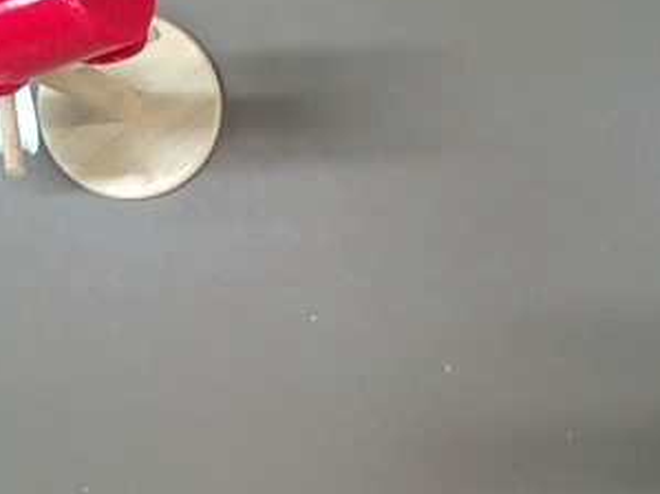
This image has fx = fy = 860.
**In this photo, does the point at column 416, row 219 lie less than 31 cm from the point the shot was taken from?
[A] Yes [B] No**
B

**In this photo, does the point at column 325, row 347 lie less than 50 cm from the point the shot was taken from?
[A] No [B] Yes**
A

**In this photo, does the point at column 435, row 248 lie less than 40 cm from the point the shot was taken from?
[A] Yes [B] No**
B

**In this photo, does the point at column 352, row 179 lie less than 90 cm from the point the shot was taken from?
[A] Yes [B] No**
A

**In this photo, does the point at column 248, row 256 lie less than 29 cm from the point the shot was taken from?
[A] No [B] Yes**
A

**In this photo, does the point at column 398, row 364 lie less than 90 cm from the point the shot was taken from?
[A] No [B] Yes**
B

